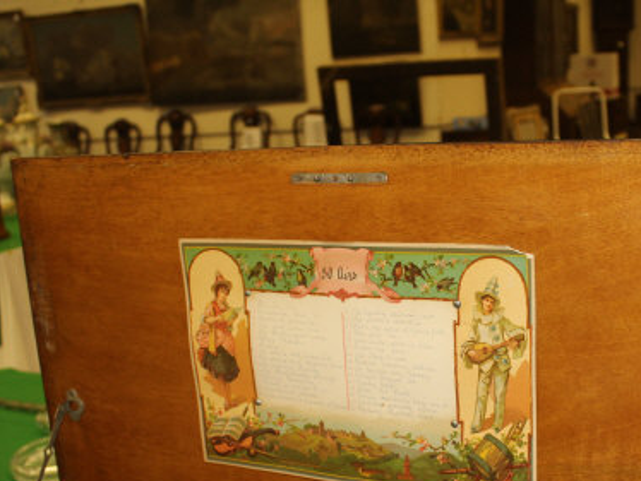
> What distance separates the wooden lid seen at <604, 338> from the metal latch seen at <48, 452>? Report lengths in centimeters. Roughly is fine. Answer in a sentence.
The real-world distance between the wooden lid seen at <604, 338> and the metal latch seen at <48, 452> is approximately 45cm.
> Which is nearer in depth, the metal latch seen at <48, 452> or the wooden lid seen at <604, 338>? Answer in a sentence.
The nearer to the camera, of the metal latch seen at <48, 452> and the wooden lid seen at <604, 338>, is the wooden lid.
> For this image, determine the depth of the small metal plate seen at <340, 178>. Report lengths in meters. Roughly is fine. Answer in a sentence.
The small metal plate seen at <340, 178> sits 0.83m from the camera.
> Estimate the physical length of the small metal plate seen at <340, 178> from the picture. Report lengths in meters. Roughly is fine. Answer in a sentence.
The maximum extent of the small metal plate seen at <340, 178> is roughly 0.07m.
